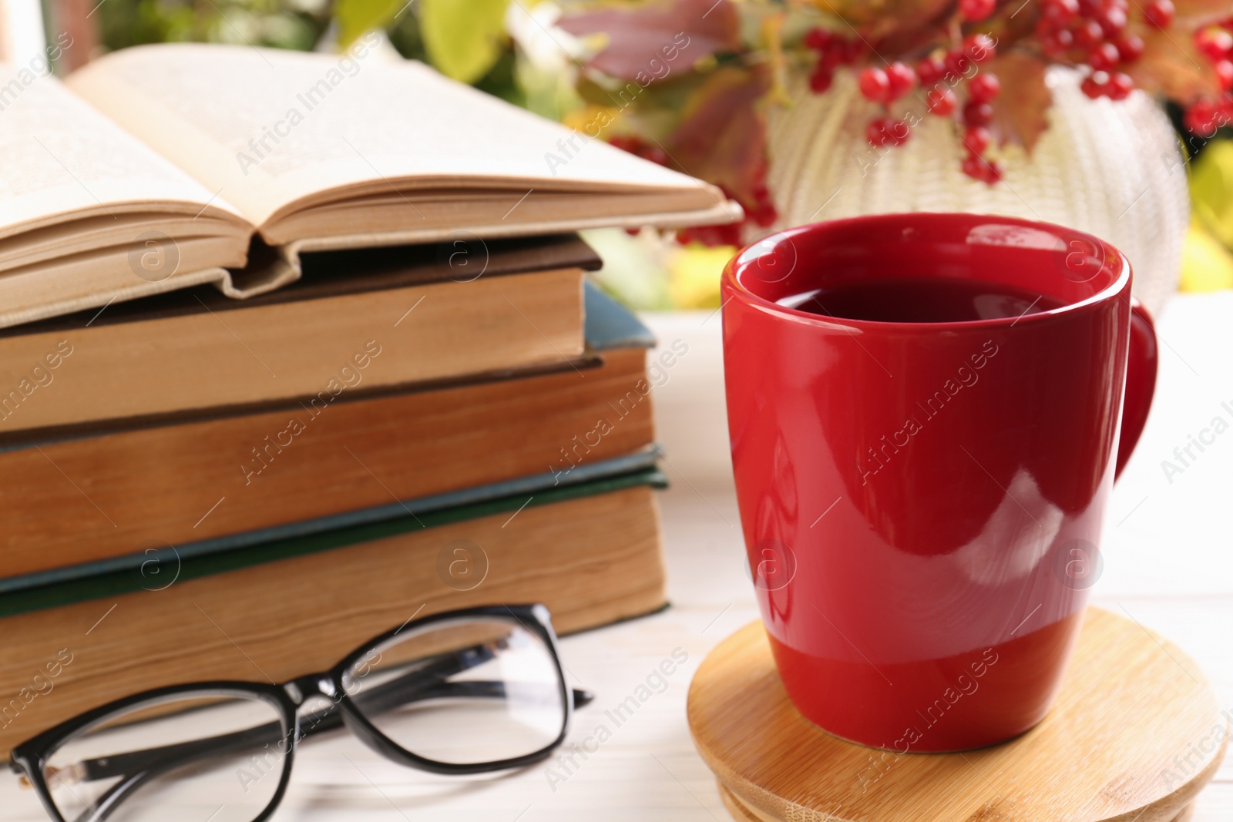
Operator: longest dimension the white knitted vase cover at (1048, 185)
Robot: 11.9 cm
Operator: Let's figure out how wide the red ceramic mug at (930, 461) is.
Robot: 7.7 cm
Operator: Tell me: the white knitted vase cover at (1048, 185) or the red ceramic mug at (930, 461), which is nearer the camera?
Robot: The red ceramic mug
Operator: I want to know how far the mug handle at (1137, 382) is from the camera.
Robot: 36.9 cm
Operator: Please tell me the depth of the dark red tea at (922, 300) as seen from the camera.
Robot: 36.5 cm
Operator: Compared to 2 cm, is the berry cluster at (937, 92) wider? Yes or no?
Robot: Yes
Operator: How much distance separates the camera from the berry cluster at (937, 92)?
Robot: 44.4 cm
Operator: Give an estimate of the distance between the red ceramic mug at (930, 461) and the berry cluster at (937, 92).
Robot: 15.1 cm
